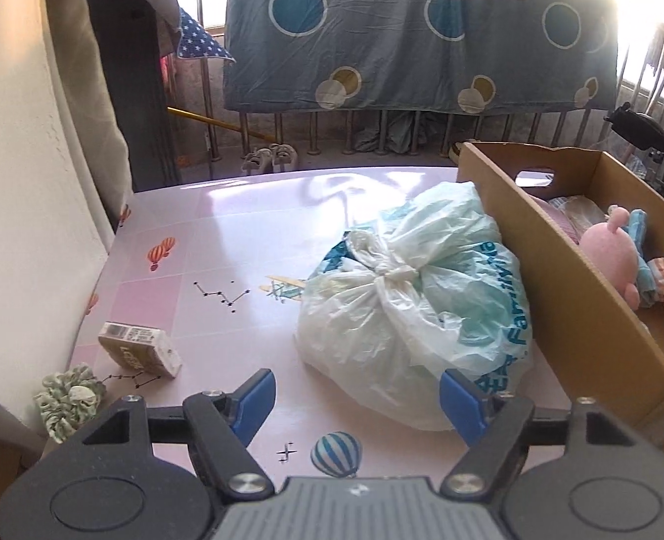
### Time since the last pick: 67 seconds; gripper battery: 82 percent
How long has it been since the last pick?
67 seconds

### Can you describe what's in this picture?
A gripper faces a pale pink patterned surface holding a tied plastic bag, a small box, a scrunchie and an open cardboard box of soft items, with a cloth hanging over a railing behind.

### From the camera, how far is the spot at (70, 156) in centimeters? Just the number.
37.1

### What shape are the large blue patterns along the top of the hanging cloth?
They are round, like circles.

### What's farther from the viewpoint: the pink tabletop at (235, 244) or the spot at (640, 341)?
pink tabletop at (235, 244)

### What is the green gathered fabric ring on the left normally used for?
It looks like a scrunchie, which is used for tying back hair.

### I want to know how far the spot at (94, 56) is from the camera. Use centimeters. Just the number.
36.2

